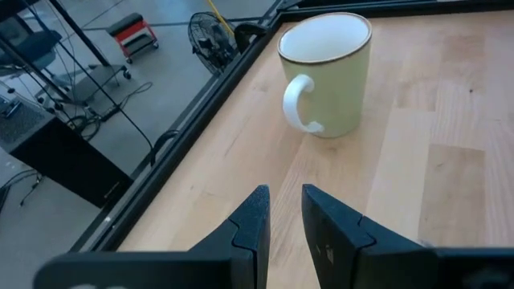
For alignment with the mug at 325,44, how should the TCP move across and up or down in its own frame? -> right: 5.6 cm, then up: 6.3 cm
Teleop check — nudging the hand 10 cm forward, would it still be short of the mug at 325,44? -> yep
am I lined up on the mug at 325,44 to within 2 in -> nope
